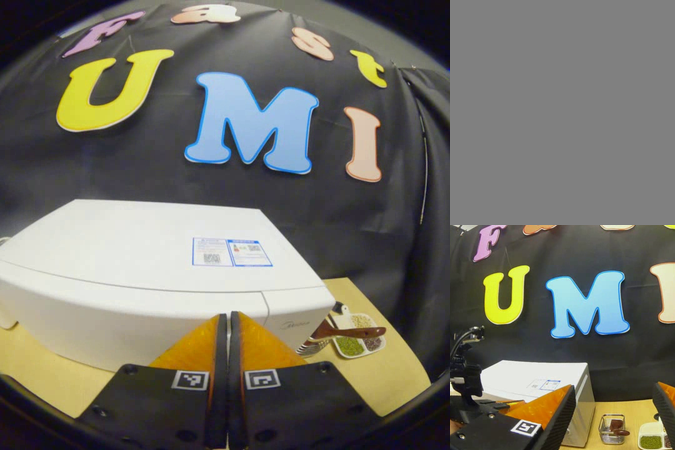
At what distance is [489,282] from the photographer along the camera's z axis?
30.14 inches

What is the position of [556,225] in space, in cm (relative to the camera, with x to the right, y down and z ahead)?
(-8.5, -61.8, 61.4)

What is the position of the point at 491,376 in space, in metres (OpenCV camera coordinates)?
(-0.266, 0.162, 0.515)

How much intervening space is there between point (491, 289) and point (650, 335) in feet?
2.69

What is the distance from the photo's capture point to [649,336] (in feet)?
1.86

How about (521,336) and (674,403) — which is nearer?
(674,403)

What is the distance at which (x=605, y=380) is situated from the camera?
2.128 feet

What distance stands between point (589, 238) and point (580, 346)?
0.56m

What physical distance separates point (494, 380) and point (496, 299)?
0.48 m

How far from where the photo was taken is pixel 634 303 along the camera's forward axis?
56.9 cm

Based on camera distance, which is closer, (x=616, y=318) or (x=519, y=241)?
(x=616, y=318)

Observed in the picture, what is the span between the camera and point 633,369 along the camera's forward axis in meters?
0.60

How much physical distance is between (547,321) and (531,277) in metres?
0.25

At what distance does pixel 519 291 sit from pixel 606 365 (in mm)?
549

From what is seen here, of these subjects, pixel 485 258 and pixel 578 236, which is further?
pixel 485 258

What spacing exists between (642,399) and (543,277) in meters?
0.77

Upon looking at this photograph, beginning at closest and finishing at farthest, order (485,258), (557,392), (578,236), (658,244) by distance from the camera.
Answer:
(557,392) < (658,244) < (578,236) < (485,258)

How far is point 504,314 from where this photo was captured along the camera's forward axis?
751mm

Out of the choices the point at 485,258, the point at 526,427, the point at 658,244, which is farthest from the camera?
the point at 485,258

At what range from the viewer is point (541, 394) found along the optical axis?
0.39 metres

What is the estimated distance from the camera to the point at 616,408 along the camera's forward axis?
0.56 m

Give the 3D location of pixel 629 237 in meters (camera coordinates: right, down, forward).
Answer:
(0.266, -0.505, 0.526)

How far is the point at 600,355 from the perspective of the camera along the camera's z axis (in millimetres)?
646
